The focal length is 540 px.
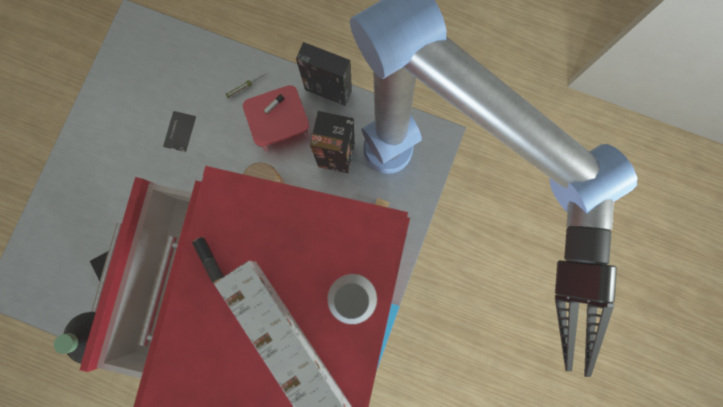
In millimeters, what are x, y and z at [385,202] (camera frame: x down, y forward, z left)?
(-3, 1160, -51)

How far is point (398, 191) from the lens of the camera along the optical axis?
119.1 cm

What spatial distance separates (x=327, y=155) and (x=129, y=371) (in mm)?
513

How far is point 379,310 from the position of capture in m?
0.580

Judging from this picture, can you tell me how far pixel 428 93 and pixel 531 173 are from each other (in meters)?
0.480

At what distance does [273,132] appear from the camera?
3.716 feet

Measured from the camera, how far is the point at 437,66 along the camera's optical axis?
2.184 feet

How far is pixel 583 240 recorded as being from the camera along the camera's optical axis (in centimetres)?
78.4

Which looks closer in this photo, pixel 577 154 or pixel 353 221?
pixel 353 221

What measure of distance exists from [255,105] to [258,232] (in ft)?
2.001

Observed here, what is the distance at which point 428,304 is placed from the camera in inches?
74.76

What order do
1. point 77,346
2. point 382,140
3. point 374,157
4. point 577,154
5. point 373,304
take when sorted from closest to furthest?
point 373,304 < point 577,154 < point 77,346 < point 382,140 < point 374,157

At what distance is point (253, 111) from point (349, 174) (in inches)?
9.71

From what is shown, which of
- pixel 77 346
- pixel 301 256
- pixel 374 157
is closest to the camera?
pixel 301 256

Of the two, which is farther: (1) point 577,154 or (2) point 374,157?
(2) point 374,157

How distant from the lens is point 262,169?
3.524 feet

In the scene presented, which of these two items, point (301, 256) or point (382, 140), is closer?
point (301, 256)

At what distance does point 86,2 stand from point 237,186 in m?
1.859

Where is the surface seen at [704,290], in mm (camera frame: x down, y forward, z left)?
(308, 1909, -1218)

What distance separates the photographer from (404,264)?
1170 millimetres

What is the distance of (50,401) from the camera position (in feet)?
6.077

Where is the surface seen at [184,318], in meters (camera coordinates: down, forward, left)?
(0.124, 0.578, 0.191)

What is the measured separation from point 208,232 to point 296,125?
0.579 meters
